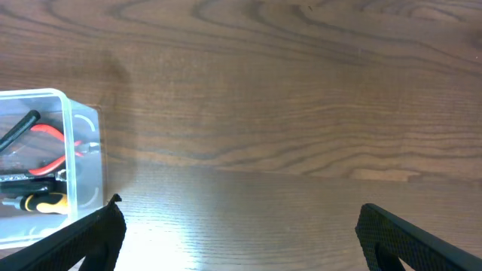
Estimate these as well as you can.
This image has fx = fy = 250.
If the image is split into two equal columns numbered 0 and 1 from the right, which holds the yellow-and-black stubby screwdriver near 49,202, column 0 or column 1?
column 1
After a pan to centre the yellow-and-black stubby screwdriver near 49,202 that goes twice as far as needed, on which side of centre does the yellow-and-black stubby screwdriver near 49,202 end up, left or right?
right
